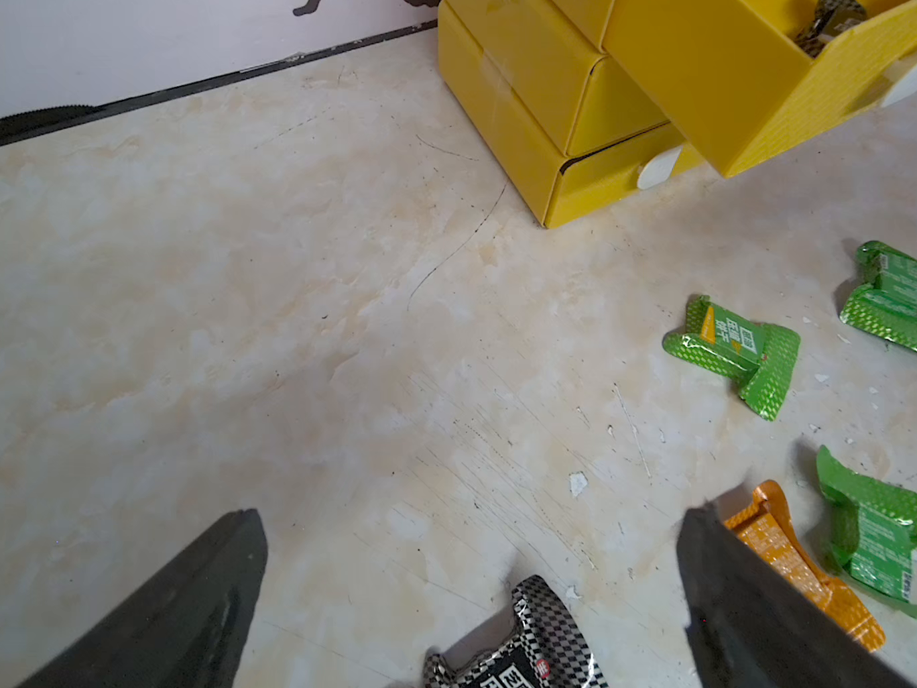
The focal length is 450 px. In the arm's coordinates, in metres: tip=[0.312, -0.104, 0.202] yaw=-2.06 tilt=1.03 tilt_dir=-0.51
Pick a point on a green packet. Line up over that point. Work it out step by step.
Green packet: pixel (747, 351)
Where the gripper would land: (451, 566)
Error right in the image ≈ 0.202 m
Error up in the image ≈ 0.117 m
Image right, in the arm's axes = (cos(yaw), sin(yaw)) = (cos(-2.06), sin(-2.06)) = (-0.470, -0.883)
Image up, in the arm's axes = (-sin(yaw), cos(yaw)) = (0.883, -0.470)
Move = error right · image right + error up · image up = 0.202 · (-0.470, -0.883) + 0.117 · (0.883, -0.470) = (0.008, -0.233) m
New position = tip + move = (0.312, -0.104) + (0.008, -0.233) = (0.320, -0.337) m
Distance to move = √(0.008² + (-0.233)²) = 0.233 m
Already lined up (within 0.02 m)? 0.233 ≥ 0.02, so no
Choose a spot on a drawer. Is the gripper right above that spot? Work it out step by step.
Drawer: pixel (582, 96)
Where the gripper would land: (451, 566)
Error right in the image ≈ 0.074 m
Error up in the image ≈ 0.217 m
Image right, in the arm's axes = (cos(yaw), sin(yaw)) = (cos(-2.06), sin(-2.06)) = (-0.470, -0.883)
Image up, in the arm's axes = (-sin(yaw), cos(yaw)) = (0.883, -0.470)
Move = error right · image right + error up · image up = 0.074 · (-0.470, -0.883) + 0.217 · (0.883, -0.470) = (0.157, -0.167) m
New position = tip + move = (0.312, -0.104) + (0.157, -0.167) = (0.469, -0.271) m
Distance to move = √(0.157² + (-0.167)²) = 0.229 m
Lined up (within 0.02 m)? 0.229 ≥ 0.02, so no
